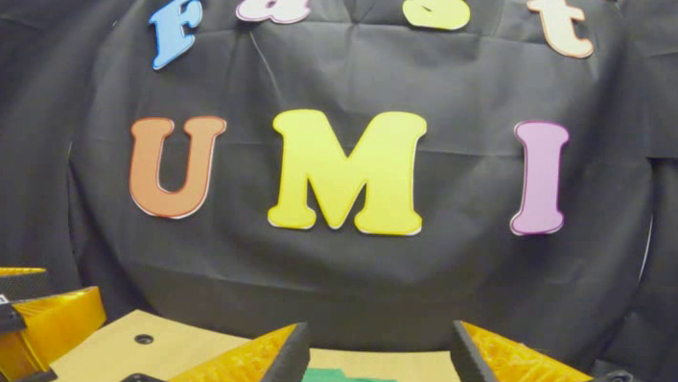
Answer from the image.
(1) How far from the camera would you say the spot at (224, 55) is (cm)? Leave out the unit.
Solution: 71.4
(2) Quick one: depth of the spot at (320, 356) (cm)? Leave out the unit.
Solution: 63.6
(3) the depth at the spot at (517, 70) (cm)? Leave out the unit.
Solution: 65.4
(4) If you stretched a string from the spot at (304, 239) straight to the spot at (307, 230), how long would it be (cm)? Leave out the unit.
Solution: 2.4
